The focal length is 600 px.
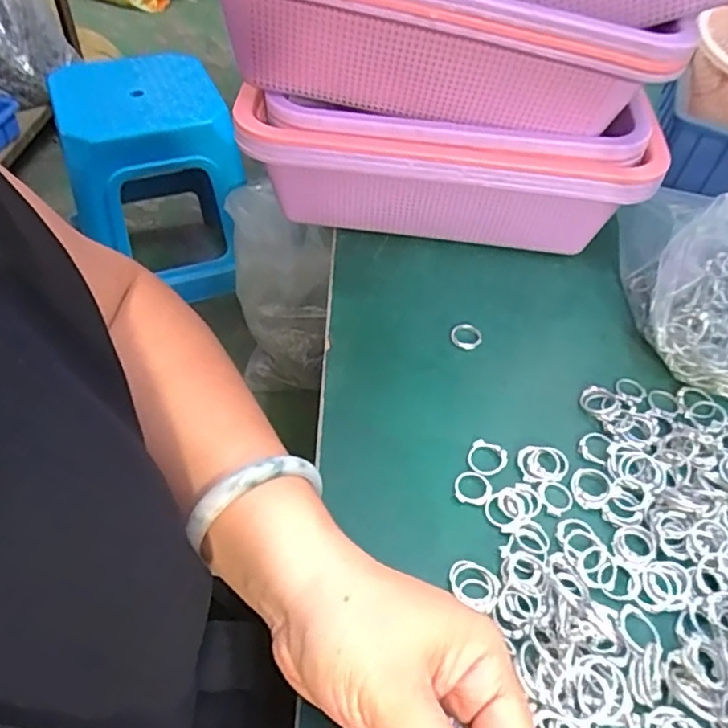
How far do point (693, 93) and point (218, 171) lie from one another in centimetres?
77.9

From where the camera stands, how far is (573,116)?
15.09 inches

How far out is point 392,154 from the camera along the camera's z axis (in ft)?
1.308

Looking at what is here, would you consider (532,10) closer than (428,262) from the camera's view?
Yes

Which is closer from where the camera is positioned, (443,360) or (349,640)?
(349,640)

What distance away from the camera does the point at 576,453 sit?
0.359 meters

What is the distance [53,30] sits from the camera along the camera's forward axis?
4.825ft

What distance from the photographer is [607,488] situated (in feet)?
1.119

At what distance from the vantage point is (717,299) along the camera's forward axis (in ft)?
1.313

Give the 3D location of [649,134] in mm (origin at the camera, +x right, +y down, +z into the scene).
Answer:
(191, -153, 400)

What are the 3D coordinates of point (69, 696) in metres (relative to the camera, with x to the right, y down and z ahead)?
(-0.078, 0.088, 0.159)

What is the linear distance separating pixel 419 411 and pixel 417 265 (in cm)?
14.0

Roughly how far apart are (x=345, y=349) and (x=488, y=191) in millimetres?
145

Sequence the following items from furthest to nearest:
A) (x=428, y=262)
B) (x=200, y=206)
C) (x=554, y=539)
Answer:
(x=200, y=206) → (x=428, y=262) → (x=554, y=539)

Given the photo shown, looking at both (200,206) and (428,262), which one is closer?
(428,262)

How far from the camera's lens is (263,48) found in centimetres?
37.3

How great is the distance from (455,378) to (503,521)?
0.104 meters

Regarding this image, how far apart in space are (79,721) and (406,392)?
25.6 cm

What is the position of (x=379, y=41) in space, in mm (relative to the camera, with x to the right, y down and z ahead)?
(9, -189, 353)

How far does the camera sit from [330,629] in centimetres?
20.6

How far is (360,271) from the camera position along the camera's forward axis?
0.451 m

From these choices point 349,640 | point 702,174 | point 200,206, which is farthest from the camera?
point 200,206

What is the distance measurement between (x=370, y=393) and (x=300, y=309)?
0.787 metres
